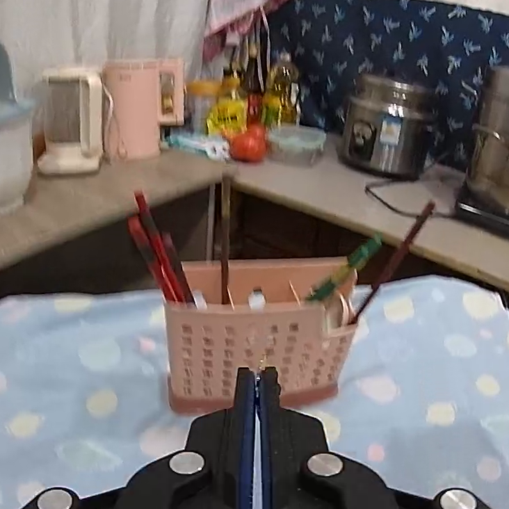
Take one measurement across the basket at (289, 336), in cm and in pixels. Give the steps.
Real size ~ 17.6 cm
Opposite edges: (167, 338), (354, 331)
Size in the image = sqrt((354 - 167)**2 + (338 - 331)**2) = 187 px
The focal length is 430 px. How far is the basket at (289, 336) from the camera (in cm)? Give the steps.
Distance = focal length * real size / size in the image = 430 * 17.6 / 187 = 40.5 cm
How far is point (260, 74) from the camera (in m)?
1.245
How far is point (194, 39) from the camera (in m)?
1.184
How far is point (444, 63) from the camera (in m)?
1.094
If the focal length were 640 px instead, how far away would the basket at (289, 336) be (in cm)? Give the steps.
Distance = focal length * real size / size in the image = 640 * 17.6 / 187 = 60.2 cm
